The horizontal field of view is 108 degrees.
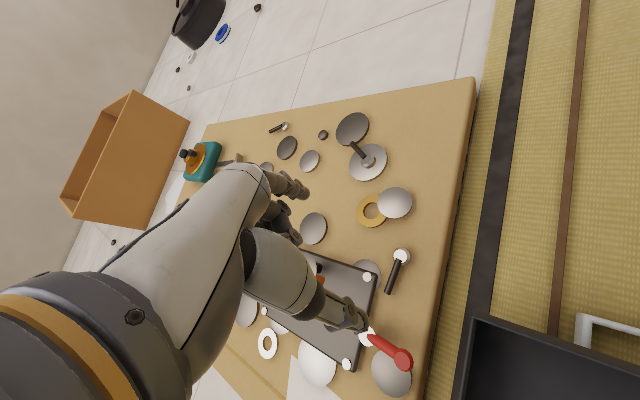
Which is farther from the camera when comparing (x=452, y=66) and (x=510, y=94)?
(x=452, y=66)

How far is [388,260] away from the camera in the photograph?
1.327ft

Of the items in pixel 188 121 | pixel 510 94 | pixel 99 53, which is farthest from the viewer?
pixel 99 53

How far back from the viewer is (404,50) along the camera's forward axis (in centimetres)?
60.0

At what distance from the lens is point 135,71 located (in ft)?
7.385

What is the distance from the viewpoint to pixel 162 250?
71 millimetres

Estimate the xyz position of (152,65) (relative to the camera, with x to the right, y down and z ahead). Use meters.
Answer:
(-1.683, -1.352, 2.348)

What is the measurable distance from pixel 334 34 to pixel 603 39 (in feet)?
2.167

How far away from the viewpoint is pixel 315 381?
1.329ft

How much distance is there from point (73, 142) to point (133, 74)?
81.9 cm

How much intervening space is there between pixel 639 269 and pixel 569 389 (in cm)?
16.7

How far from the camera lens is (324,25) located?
2.774 feet

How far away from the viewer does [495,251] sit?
357mm

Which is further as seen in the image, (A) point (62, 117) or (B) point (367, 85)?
(A) point (62, 117)

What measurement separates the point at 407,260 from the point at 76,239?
9.326 ft

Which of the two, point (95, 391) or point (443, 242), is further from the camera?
point (443, 242)

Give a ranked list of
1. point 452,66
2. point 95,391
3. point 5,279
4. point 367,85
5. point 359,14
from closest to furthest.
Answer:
point 95,391 → point 452,66 → point 367,85 → point 359,14 → point 5,279

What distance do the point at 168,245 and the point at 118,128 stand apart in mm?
1389

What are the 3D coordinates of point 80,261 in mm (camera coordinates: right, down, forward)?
(-1803, 463, 1759)

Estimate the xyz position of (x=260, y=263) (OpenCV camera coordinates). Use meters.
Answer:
(-0.024, 0.025, 0.094)

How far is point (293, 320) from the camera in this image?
46.1 cm

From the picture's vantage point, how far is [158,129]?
1205mm

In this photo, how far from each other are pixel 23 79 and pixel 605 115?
121.68 inches
